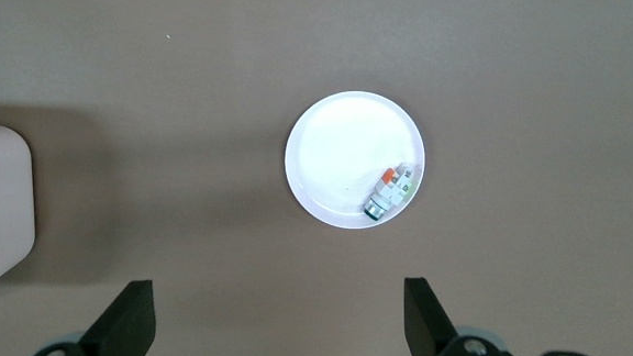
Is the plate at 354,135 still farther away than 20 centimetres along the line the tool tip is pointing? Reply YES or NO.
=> YES
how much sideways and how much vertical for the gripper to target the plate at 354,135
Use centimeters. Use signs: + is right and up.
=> (+7.9, +0.8)
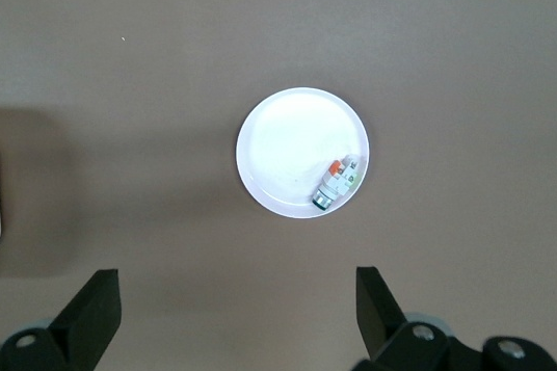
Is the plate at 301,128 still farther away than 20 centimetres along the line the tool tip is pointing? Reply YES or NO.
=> YES
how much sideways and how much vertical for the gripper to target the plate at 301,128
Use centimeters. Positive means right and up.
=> (+6.8, +1.4)
